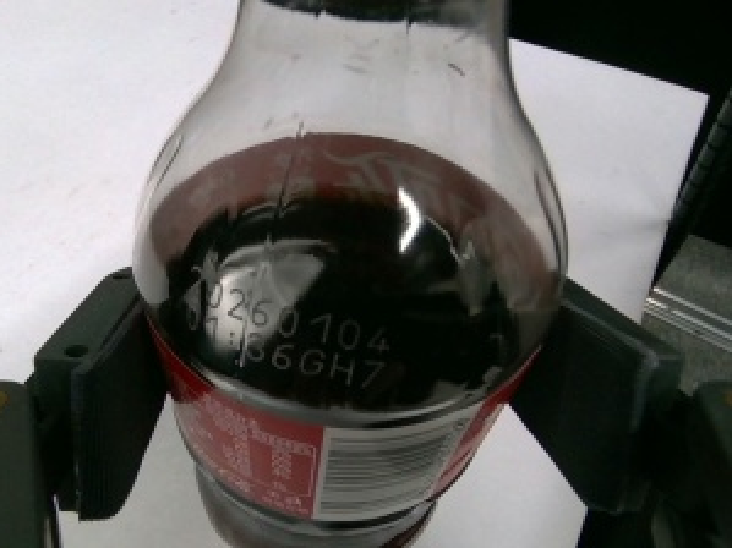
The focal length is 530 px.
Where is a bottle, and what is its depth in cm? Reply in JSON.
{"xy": [348, 262], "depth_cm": 6.8}
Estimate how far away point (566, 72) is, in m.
0.373
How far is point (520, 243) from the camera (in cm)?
7.4
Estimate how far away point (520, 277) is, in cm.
7.4
